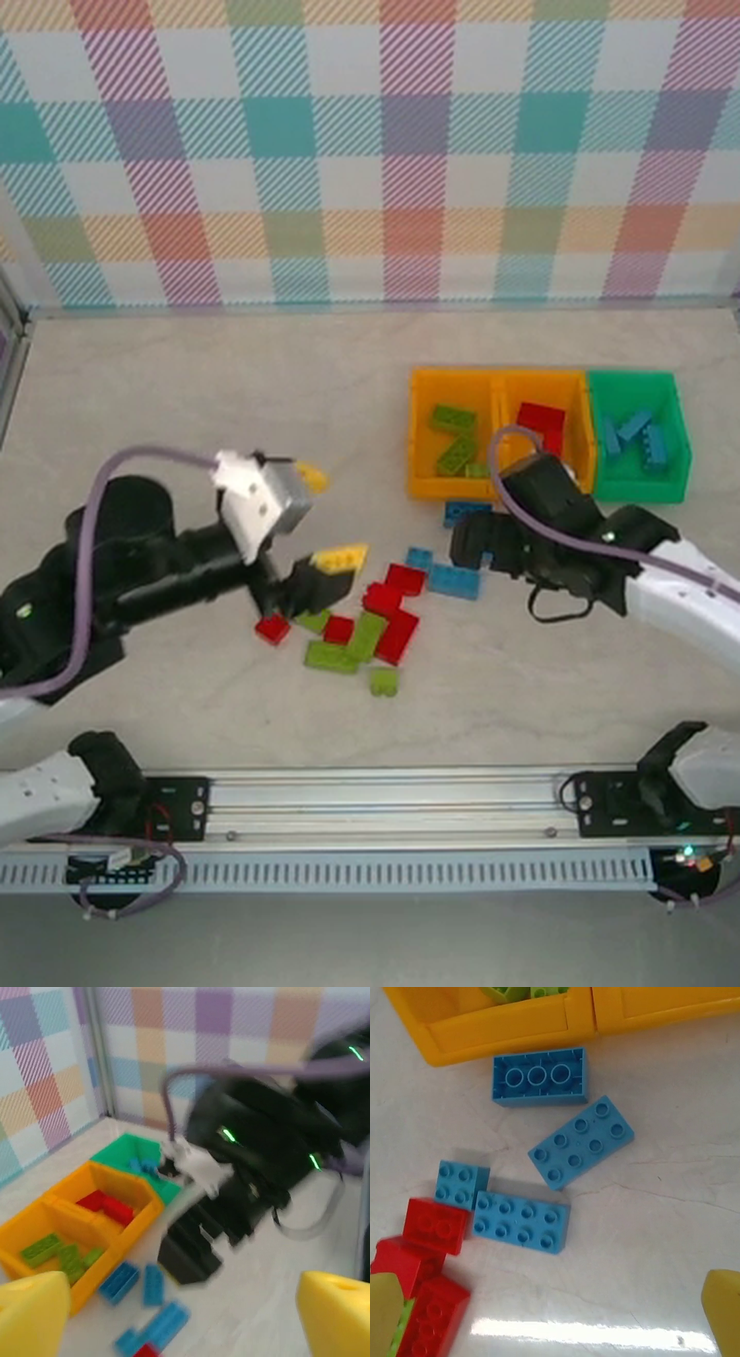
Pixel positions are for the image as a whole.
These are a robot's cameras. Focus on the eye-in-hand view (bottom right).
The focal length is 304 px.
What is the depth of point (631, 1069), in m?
0.204
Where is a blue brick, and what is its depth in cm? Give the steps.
Position in the image: (521, 1220)
Endpoints: (474, 1213), (567, 1230)
Apparent size = √((567 − 474)² + (1230 − 1213)²) = 95 px
Real size ≈ 6.5 cm
Depth = focal length × real size / apparent size = 304 × 6.5 / 95 = 20.8 cm
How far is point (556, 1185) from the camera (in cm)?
19.7
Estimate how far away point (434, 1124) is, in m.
0.246
